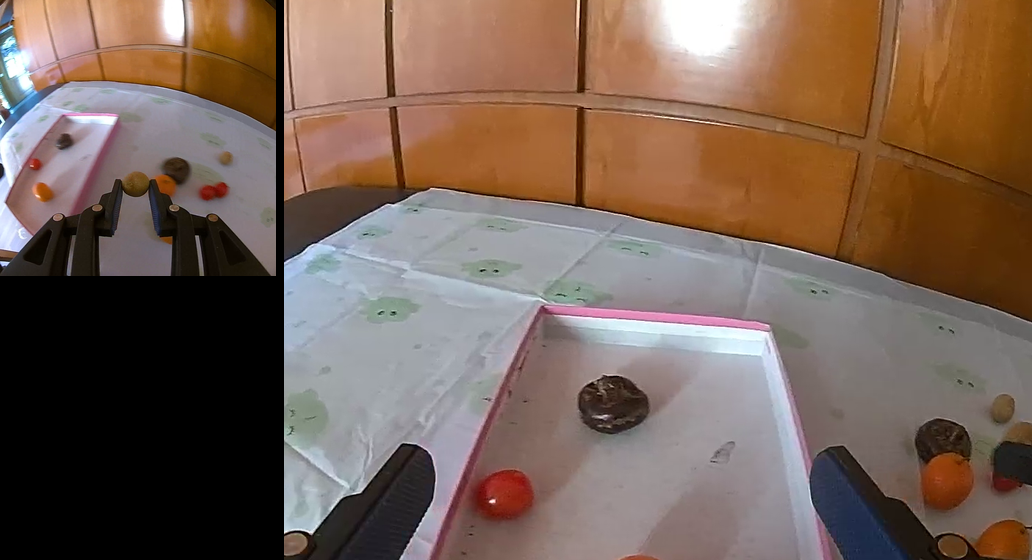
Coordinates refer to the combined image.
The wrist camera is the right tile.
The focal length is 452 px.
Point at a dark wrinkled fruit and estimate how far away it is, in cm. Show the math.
Location: (613, 403)
Opposite edges: (581, 420), (642, 389)
Size in the image = √((642 − 581)² + (420 − 389)²) = 68 px
True size ≈ 4.4 cm
Distance from the camera = focal length × true size / size in the image = 452 × 4.4 / 68 = 29.2 cm
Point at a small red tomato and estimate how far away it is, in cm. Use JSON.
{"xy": [504, 493], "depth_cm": 21.9}
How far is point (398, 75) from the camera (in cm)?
63.7
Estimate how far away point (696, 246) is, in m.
0.534
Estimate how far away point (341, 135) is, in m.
0.745
